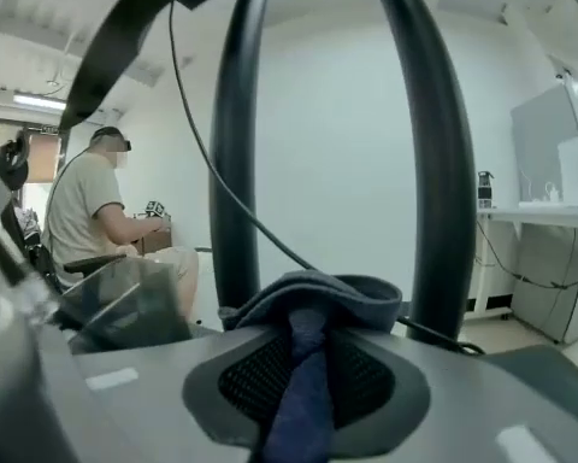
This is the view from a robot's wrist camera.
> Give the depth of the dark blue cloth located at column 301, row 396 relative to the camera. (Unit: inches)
3.5
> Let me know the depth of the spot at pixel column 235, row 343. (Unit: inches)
2.8
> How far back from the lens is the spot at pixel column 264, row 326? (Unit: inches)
3.8
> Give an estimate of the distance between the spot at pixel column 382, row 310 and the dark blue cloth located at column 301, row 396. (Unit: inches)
2.9
